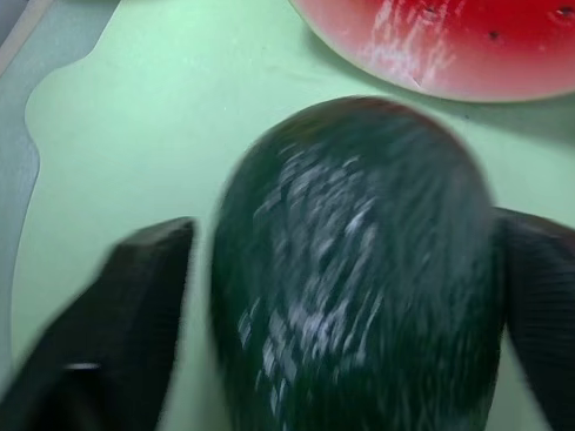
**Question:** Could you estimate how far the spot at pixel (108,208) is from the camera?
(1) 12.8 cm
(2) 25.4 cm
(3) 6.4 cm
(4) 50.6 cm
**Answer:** (1) 12.8 cm

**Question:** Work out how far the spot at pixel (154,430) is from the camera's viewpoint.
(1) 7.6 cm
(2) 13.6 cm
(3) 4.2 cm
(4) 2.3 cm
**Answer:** (1) 7.6 cm

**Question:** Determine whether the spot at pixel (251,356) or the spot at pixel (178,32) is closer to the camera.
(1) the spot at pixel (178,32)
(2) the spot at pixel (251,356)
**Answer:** (2) the spot at pixel (251,356)

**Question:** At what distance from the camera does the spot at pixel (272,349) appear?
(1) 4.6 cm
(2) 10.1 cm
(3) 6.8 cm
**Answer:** (3) 6.8 cm

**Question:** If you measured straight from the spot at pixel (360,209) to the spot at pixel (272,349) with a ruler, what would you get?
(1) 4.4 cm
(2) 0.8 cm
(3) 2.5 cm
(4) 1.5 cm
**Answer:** (3) 2.5 cm

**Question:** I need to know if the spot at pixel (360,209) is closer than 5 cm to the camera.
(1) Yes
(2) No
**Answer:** (2) No

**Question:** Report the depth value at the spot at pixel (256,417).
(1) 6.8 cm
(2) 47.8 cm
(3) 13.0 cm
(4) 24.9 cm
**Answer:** (1) 6.8 cm

